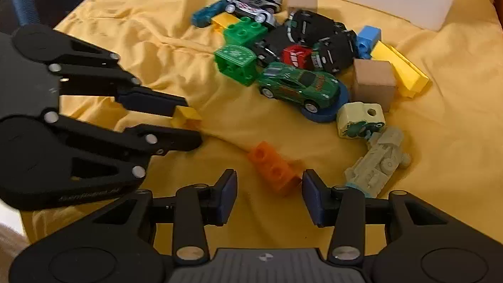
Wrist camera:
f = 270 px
On the horizontal interval spanning the centers of the yellow block @ (186, 118) and the pale green toy car, which end, right or left, is the pale green toy car at? right
Knock the orange block @ (276, 167) into the pale green toy car: which way does the pale green toy car go on camera, left or right? right
Someone directly behind the camera, looking where it looks, wants to face the pale block @ (358, 119). Should they turn right or left? right
Measuring how far the yellow block @ (186, 118) is from the pale block @ (358, 119), with the tape's end hooked on the pale block @ (358, 119), which way does the tape run across the photo: left or right? left
